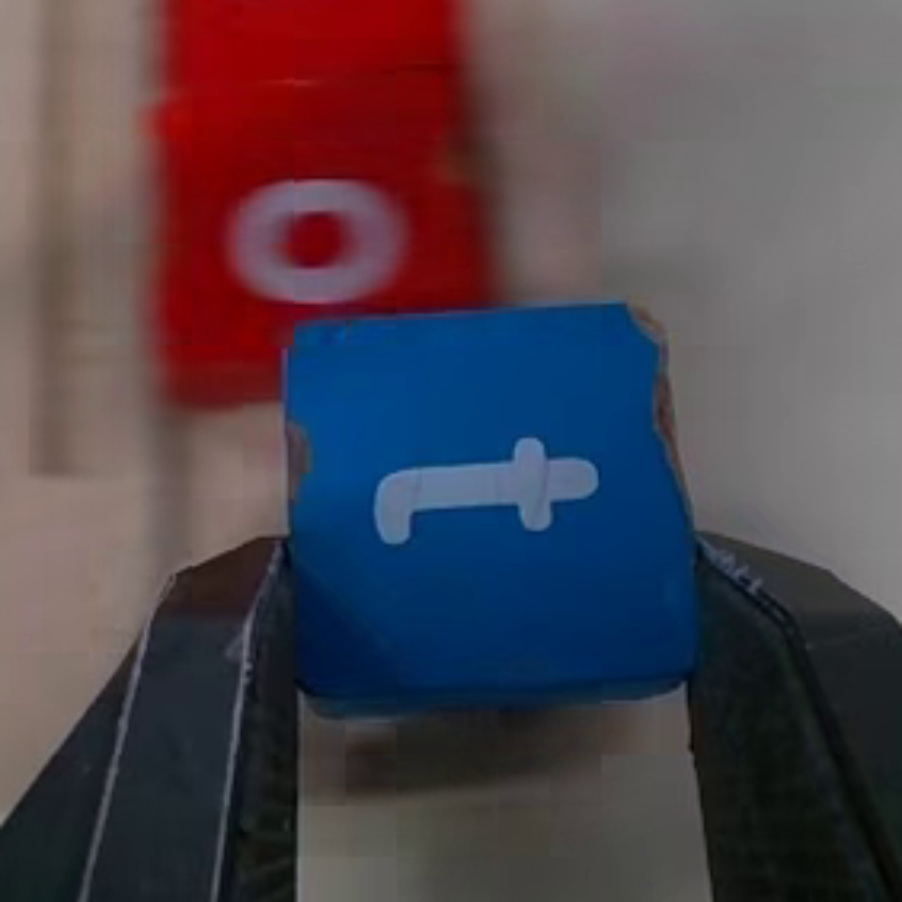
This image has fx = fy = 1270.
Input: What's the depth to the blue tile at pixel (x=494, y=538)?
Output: About 93 millimetres.
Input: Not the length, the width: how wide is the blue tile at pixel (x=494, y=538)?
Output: About 29 millimetres.
